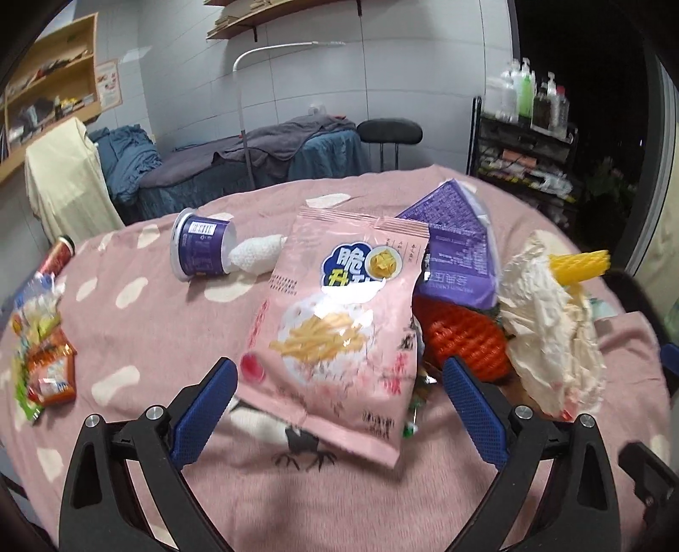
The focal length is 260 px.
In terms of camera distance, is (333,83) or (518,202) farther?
(333,83)

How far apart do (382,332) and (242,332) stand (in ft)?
0.48

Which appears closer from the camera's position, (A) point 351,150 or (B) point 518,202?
(B) point 518,202

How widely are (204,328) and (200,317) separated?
2.0cm

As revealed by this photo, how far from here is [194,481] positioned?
114mm

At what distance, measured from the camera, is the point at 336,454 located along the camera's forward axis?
0.12 meters

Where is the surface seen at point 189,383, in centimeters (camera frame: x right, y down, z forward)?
(-12.6, 8.3, 18.1)

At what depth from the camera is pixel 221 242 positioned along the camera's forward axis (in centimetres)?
25.9

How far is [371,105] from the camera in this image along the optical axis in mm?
1105

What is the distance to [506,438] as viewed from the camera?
0.186ft

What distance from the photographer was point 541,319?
3.60 inches

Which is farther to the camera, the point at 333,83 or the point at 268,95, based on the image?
the point at 268,95

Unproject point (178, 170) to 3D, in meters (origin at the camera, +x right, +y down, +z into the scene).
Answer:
(-0.808, -0.567, 1.022)

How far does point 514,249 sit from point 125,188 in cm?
187.2

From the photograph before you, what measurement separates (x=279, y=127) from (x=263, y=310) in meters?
0.96

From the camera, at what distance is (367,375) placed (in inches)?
4.49

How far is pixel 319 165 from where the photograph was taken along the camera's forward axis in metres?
0.86
